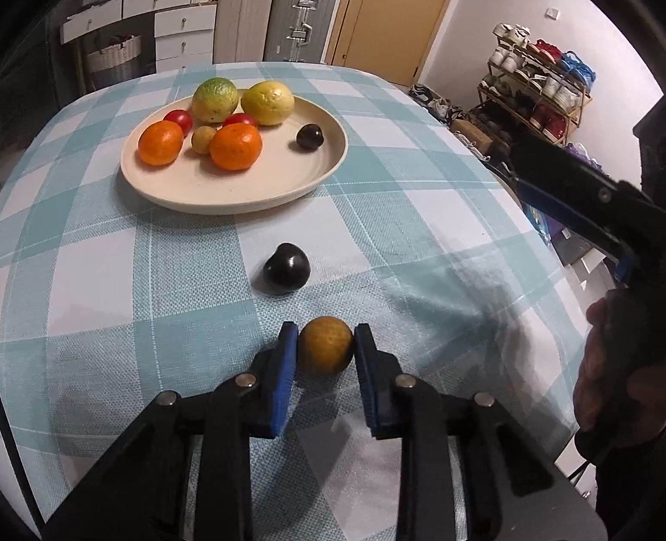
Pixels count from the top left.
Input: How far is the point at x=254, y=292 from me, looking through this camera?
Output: 0.146 m
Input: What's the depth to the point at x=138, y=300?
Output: 0.123 m
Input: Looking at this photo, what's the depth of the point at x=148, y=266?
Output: 0.135 m
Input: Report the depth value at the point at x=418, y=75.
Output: 1.883 m
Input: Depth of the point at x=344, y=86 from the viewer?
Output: 0.368 m
